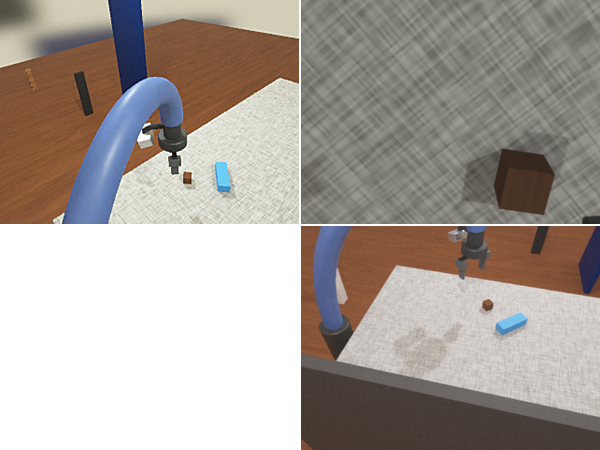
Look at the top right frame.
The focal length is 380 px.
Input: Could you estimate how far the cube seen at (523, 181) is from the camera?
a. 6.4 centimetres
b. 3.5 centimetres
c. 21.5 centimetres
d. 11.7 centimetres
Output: c
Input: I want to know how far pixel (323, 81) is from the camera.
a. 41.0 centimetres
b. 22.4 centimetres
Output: b
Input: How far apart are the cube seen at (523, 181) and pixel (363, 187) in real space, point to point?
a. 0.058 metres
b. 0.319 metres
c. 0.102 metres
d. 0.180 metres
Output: c
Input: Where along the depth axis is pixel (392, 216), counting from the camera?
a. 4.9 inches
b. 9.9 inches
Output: b
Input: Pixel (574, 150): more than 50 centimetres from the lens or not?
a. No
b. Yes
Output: a
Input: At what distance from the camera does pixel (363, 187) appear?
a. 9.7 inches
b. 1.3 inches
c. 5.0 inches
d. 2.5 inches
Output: a
